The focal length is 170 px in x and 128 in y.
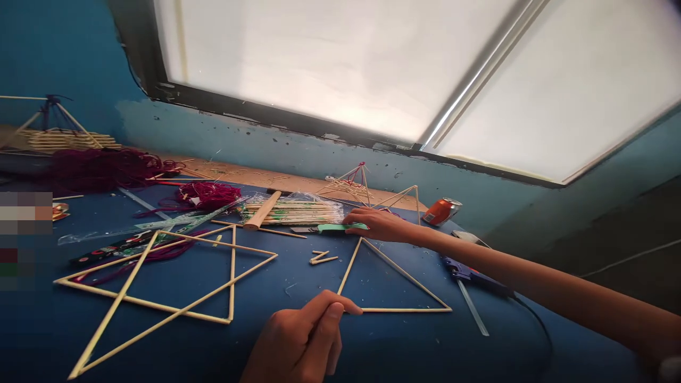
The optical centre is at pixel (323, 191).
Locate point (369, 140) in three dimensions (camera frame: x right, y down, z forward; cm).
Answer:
(18.5, -27.4, 67.8)

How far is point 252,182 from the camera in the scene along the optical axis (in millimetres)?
546

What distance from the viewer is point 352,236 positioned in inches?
15.03

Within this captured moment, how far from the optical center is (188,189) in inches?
15.04

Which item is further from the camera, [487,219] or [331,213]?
[487,219]

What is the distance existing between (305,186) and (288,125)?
30.1 centimetres

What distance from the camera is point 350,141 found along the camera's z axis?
0.672 metres

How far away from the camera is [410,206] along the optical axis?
2.166 feet

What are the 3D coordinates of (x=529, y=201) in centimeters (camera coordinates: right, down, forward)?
(126.1, 8.1, 102.7)

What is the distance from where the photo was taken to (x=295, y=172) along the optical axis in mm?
745

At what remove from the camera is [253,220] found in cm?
27.6

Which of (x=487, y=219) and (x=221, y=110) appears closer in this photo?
(x=221, y=110)

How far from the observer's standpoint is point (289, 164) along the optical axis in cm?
71.7

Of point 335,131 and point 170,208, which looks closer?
point 170,208

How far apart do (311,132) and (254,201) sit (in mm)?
422

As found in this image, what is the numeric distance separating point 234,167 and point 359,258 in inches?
22.53

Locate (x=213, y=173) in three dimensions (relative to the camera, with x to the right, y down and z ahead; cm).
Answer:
(-35.0, -7.5, 53.6)

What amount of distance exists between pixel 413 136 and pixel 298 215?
0.632 m

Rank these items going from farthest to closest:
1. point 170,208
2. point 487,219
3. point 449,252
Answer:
point 487,219 > point 170,208 > point 449,252

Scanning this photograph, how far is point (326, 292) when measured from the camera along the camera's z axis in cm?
17.7

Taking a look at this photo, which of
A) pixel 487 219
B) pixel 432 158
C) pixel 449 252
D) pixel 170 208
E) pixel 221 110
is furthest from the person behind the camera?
pixel 487 219

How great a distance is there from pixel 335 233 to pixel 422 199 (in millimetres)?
732

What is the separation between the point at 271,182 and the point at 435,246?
49.5 cm
